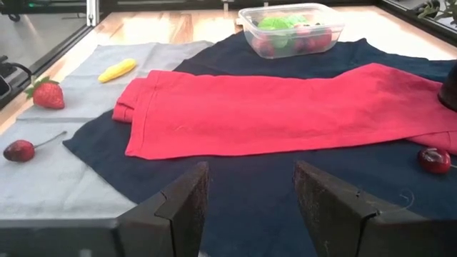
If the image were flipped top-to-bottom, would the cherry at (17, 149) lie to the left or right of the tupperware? left
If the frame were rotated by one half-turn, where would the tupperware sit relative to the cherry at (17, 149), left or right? left
